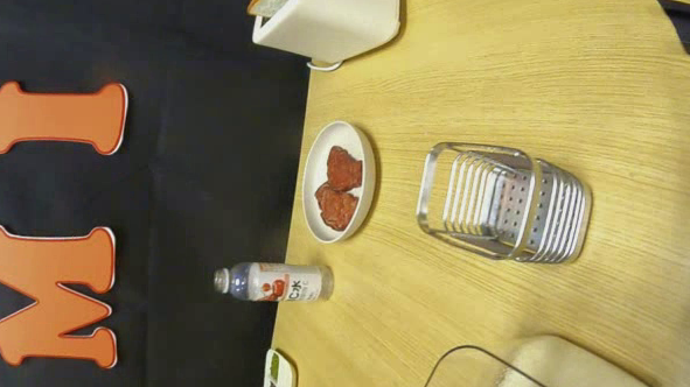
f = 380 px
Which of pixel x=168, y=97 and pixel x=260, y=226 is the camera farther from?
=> pixel x=260, y=226
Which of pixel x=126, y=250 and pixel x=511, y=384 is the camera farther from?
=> pixel x=126, y=250
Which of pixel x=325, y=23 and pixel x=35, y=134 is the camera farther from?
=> pixel x=35, y=134
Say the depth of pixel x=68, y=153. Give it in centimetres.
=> ~58.3 cm
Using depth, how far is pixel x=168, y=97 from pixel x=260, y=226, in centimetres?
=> ~37.4 cm
